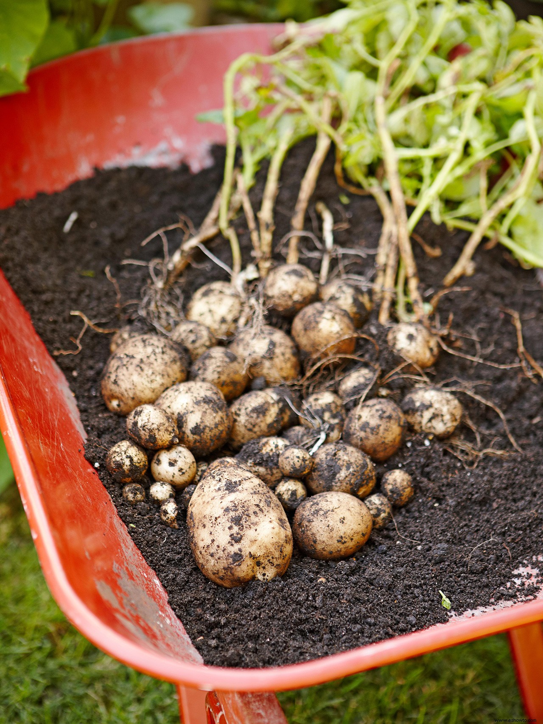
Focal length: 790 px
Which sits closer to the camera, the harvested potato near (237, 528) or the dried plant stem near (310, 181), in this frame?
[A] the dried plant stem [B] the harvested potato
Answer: [B]
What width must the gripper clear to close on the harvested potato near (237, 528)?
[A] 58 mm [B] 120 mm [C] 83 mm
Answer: [C]
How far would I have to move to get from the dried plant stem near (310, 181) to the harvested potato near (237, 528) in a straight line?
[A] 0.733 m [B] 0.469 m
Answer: [B]
